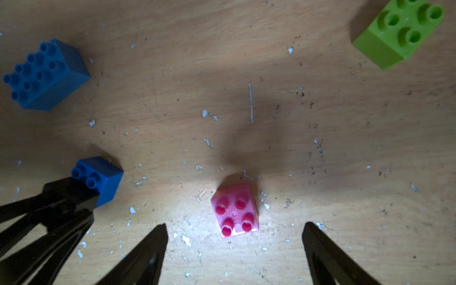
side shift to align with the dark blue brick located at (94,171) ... Left by 121 millimetres
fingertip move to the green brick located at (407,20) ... Right by 113 millimetres; up by 107 millimetres; forward by 62 millimetres
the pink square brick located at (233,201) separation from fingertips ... 30 millimetres
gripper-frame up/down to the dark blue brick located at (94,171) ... Up by 3 millimetres
